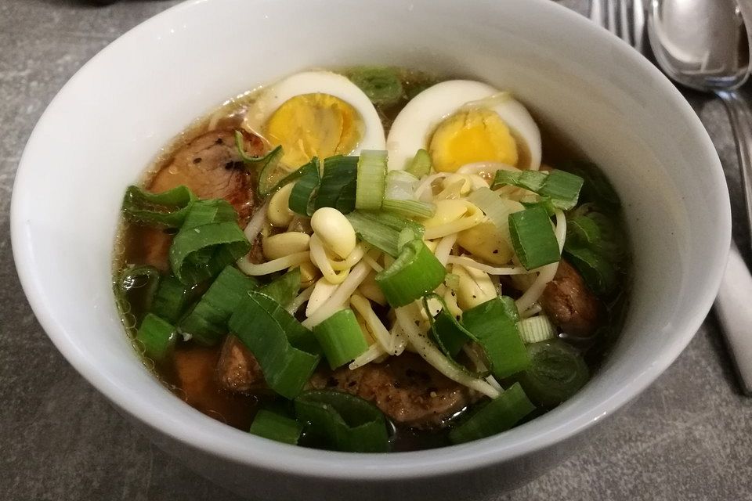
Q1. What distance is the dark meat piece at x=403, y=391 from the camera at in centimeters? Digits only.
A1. 24.3

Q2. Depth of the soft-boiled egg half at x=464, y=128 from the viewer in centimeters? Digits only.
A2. 29.6

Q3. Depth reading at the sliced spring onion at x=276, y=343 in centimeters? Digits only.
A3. 22.8

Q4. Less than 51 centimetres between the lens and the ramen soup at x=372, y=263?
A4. yes

